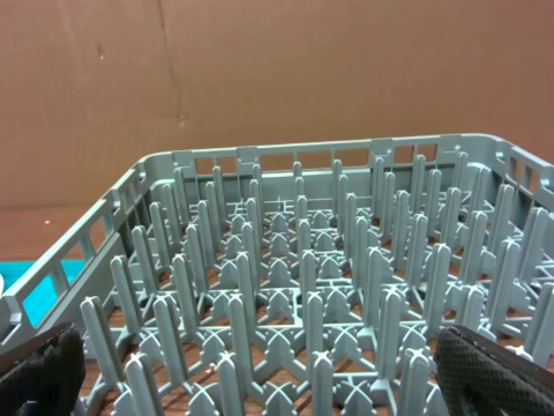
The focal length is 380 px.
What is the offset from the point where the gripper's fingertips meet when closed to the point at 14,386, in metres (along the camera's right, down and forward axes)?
(-0.044, -0.001, -0.028)

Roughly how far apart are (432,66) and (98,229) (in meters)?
0.545

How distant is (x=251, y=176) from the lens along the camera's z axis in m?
0.546

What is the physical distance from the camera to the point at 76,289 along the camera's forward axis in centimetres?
32.2

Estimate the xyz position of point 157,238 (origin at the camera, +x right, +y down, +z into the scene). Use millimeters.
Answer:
(-140, 36, 433)

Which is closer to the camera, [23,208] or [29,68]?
[29,68]

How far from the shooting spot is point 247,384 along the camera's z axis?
280mm

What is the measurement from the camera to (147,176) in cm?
51.3

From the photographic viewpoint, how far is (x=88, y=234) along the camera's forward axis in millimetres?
354

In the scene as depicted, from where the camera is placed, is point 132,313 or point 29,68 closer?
point 132,313

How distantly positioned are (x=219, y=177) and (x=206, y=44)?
193 millimetres

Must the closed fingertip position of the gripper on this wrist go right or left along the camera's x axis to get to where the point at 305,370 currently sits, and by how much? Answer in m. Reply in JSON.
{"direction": "right", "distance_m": 0.027}

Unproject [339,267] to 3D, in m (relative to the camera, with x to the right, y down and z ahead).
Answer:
(0.068, 0.065, 0.412)

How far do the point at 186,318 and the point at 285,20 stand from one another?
16.43 inches

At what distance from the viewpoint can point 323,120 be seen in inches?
22.88

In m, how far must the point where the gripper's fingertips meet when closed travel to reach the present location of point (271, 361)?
0.226

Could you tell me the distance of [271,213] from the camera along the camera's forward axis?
1.748 feet

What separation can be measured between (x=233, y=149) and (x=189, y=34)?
176 millimetres

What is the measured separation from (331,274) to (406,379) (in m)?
0.195

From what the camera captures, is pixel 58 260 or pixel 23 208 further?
pixel 23 208

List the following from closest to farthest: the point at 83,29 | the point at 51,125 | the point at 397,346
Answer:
the point at 397,346 → the point at 83,29 → the point at 51,125

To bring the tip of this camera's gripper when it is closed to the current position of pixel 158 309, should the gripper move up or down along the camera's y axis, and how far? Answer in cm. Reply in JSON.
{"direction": "down", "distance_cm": 3.6}

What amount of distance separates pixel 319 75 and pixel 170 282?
14.14 inches

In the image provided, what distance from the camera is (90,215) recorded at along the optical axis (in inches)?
14.27

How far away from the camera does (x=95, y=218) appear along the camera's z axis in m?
0.368

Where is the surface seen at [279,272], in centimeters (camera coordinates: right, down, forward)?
(0.3, 6.9, 40.4)

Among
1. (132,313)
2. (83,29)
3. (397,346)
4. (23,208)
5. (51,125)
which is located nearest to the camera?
(397,346)
